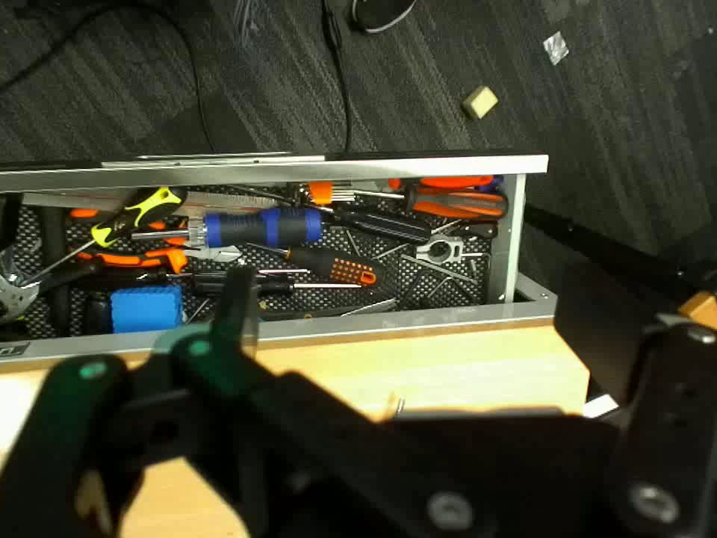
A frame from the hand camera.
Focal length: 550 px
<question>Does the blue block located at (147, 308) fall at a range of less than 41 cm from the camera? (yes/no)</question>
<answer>no</answer>
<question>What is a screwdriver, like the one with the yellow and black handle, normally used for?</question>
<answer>It is used for turning screws to tighten or loosen them.</answer>
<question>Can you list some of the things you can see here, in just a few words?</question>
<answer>Open drawer, screwdrivers, blue block, carpet, cables</answer>
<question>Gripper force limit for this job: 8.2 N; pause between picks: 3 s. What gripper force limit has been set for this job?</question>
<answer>The gripper force limit is set to 8.2 N.</answer>
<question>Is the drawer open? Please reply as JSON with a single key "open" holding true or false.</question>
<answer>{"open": true}</answer>
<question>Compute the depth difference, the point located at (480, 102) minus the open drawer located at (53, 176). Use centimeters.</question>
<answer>110.2 cm</answer>
